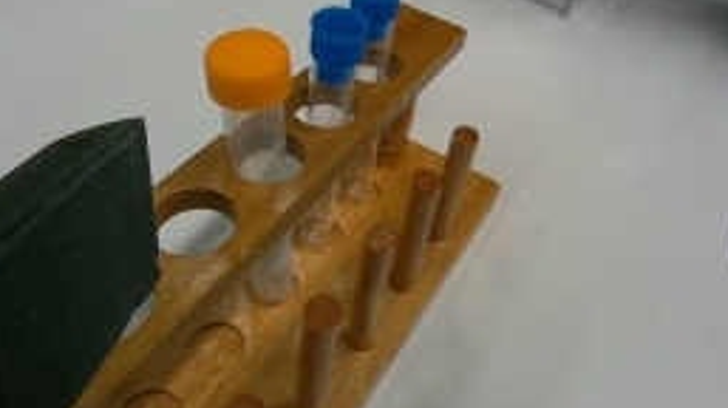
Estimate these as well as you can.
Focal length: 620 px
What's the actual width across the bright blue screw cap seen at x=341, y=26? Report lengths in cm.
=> 1.4 cm
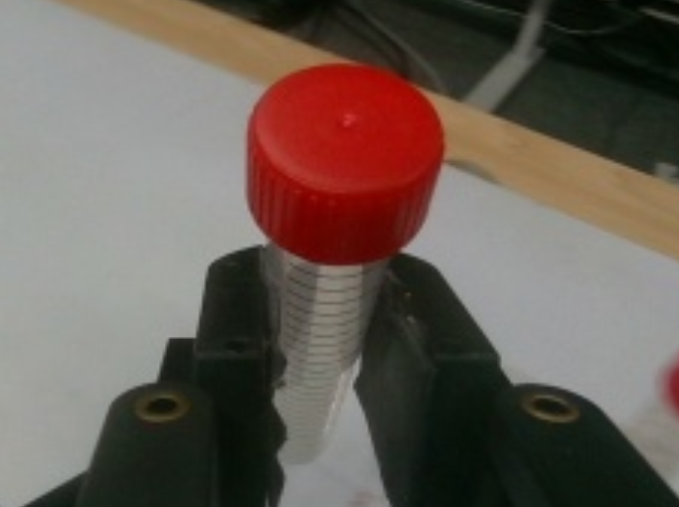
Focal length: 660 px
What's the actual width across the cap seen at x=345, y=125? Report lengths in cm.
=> 1.7 cm
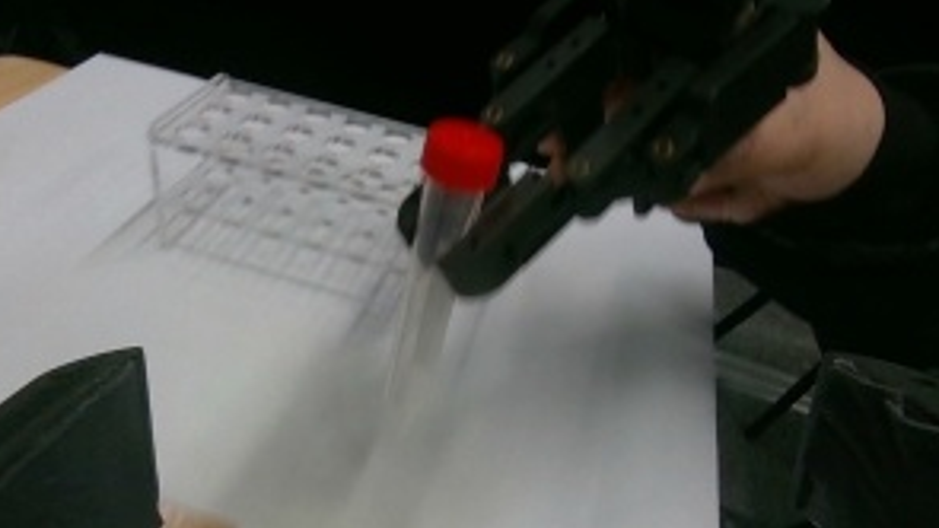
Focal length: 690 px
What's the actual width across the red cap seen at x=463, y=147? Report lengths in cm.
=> 2.1 cm
